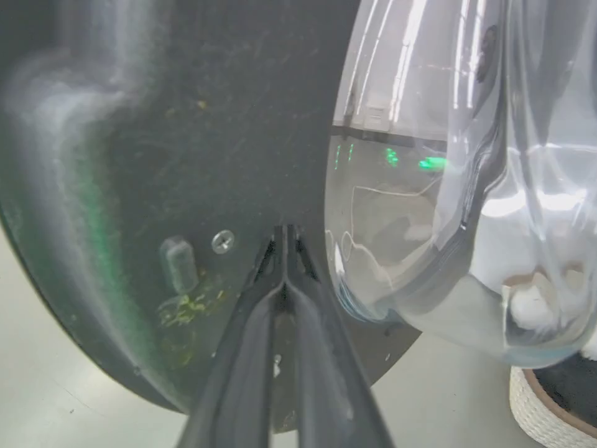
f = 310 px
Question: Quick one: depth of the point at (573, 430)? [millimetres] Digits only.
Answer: 342

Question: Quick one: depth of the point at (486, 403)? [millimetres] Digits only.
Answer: 486

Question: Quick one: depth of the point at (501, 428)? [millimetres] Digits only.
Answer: 457

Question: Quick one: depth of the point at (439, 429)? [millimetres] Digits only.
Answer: 476

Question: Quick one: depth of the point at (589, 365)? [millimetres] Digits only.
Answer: 409

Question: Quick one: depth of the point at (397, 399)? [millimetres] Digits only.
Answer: 520

